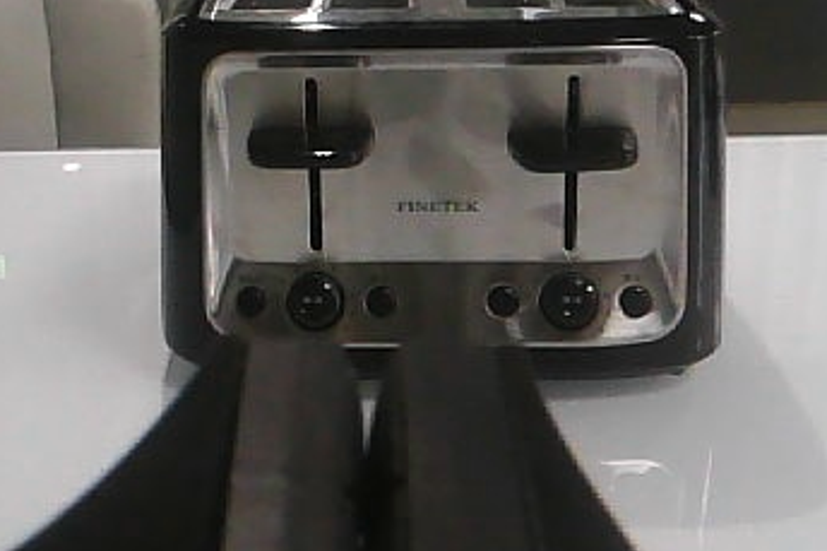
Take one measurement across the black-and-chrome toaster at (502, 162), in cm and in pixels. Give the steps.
Physical size ≈ 24.8 cm
Edge pixels: (164, 162), (722, 162)
Apparent size = 722 − 164 = 558 px
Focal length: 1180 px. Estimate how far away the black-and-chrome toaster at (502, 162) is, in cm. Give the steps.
Distance from the camera = focal length × physical size / apparent size = 1180 × 24.8 / 558 = 52.4 cm
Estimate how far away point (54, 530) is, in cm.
8.2
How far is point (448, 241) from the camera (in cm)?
53.4
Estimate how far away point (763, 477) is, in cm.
48.1
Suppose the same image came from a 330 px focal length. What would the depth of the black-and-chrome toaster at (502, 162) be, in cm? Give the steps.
Distance from the camera = focal length × physical size / apparent size = 330 × 24.8 / 558 = 14.7 cm
